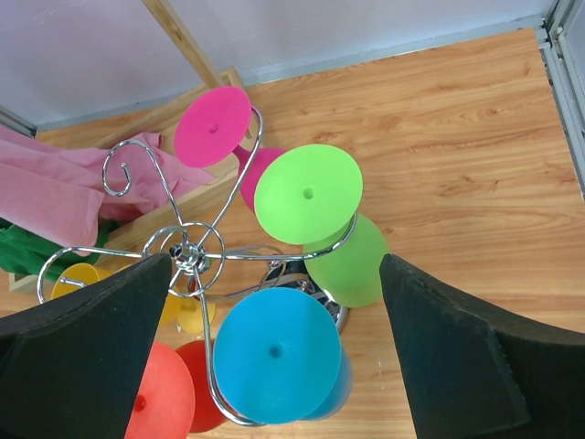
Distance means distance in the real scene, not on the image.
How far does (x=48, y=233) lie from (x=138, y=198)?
183mm

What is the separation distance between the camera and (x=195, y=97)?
0.714 metres

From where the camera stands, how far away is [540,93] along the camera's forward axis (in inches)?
21.72

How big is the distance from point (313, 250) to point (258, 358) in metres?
0.074

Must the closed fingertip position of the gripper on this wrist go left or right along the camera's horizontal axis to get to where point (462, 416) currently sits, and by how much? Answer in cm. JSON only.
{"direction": "right", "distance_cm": 4.7}

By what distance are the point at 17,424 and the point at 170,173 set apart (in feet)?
2.143

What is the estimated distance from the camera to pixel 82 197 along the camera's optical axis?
0.495 metres

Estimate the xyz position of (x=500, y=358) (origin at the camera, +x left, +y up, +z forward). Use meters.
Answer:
(-0.040, -0.027, 0.067)

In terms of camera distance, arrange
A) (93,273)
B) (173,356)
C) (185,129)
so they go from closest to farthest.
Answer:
1. (173,356)
2. (185,129)
3. (93,273)

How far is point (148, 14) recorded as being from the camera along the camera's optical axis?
0.619 metres

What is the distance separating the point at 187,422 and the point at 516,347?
20.2 cm

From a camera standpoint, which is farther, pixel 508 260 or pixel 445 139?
pixel 445 139

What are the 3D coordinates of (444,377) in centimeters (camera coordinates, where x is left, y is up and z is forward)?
(-4.0, -4.1, 9.1)

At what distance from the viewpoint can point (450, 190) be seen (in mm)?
544

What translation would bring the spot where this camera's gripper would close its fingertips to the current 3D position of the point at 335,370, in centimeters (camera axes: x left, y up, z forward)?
(-3.1, -6.5, 4.6)

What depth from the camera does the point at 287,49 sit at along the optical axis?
2.277ft

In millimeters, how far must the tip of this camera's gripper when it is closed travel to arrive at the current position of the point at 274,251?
451

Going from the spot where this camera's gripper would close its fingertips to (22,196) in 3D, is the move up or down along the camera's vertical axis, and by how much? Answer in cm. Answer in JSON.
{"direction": "up", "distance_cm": 4.5}

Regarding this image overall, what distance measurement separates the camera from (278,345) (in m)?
0.208

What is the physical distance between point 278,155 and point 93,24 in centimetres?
53.5

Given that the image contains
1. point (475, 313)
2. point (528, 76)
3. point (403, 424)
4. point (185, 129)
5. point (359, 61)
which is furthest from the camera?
point (359, 61)

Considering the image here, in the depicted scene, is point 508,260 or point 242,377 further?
point 508,260

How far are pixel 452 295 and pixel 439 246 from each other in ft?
1.508

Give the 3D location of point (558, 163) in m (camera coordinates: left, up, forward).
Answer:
(-0.391, 0.078, 0.511)

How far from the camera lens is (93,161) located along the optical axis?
2.361 ft

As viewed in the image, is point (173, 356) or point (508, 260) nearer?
point (173, 356)

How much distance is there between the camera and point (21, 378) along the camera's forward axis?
0.068m
